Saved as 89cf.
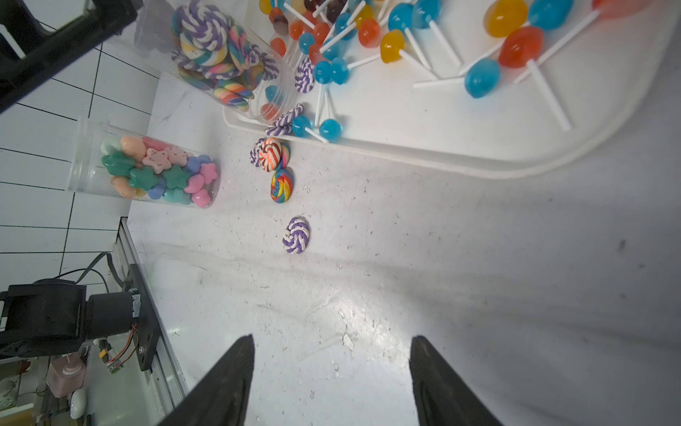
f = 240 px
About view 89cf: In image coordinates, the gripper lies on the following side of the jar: right.
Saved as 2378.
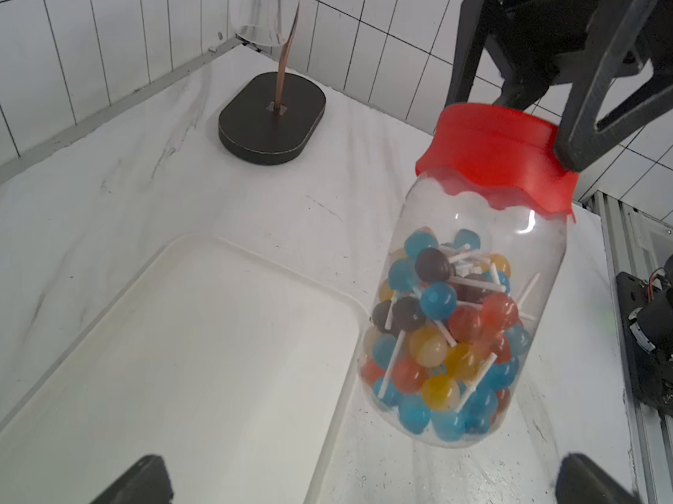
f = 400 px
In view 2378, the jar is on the right.
